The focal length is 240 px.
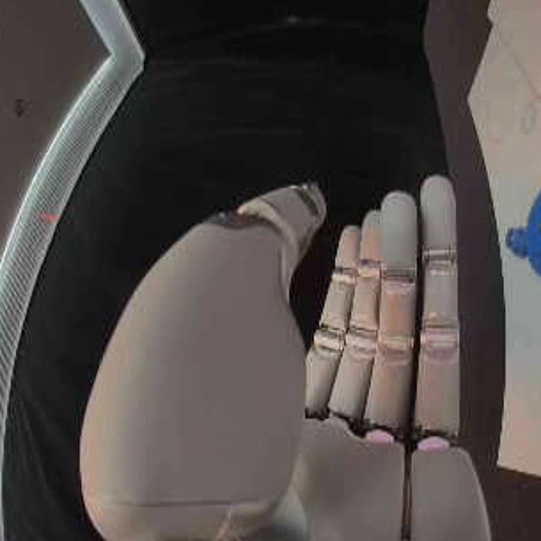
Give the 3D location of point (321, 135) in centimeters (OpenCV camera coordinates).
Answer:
(16.5, -35.1, 73.2)

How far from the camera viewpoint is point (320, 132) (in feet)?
2.416

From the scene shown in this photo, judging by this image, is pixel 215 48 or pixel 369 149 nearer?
pixel 369 149

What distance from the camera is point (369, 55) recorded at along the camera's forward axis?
752 millimetres

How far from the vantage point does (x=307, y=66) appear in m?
0.819

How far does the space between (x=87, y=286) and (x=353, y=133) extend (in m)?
1.123

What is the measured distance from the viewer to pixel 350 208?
25.56 inches

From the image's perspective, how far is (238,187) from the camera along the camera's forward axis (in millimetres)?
762

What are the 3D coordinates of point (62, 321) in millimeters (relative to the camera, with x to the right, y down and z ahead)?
(-953, 182, 863)

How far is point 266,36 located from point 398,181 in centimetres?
81.8

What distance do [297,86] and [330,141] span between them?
258 millimetres

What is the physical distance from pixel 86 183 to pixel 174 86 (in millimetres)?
616

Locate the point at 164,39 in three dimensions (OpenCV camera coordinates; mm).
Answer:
(-611, -1053, 1072)

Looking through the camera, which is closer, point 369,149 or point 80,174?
point 369,149

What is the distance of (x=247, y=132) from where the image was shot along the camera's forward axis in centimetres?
81.2

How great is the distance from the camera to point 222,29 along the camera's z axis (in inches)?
38.22

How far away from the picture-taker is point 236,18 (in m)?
0.912

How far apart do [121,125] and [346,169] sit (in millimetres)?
1157

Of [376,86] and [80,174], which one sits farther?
[80,174]

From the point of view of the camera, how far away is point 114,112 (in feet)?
3.719

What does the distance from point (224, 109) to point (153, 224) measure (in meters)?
0.449
